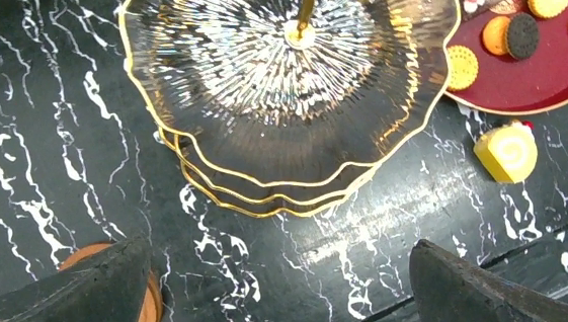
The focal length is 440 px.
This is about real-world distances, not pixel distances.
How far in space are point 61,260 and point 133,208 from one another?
0.096m

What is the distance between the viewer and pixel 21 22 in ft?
1.514

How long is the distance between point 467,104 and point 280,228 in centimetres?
24.3

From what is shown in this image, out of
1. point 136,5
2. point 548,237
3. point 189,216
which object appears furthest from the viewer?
point 548,237

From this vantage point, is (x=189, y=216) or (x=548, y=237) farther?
(x=548, y=237)

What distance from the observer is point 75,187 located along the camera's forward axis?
466 millimetres

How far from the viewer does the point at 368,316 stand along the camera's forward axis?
1.612 ft

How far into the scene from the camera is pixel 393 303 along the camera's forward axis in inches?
19.44

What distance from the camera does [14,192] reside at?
460 mm

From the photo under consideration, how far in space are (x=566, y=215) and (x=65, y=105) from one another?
58.1cm

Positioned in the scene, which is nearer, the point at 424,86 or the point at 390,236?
the point at 424,86

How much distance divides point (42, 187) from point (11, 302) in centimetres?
42.7

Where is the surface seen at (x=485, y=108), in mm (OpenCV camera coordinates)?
(220, -56, 481)

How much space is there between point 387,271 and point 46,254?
376 mm

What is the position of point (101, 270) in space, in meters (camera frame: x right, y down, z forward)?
(-0.047, 0.028, 0.110)

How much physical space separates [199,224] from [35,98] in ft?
0.710

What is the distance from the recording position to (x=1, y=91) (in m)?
0.459

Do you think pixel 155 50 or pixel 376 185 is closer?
pixel 155 50

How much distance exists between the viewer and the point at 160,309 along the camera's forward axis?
45.6 cm

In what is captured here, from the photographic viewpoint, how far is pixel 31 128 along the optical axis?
1.516 ft

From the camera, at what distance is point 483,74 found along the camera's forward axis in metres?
0.497

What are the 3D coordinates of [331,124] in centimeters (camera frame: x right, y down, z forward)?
(2.5, -1.9, 23.2)

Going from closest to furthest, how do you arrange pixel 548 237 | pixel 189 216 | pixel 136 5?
pixel 136 5, pixel 189 216, pixel 548 237
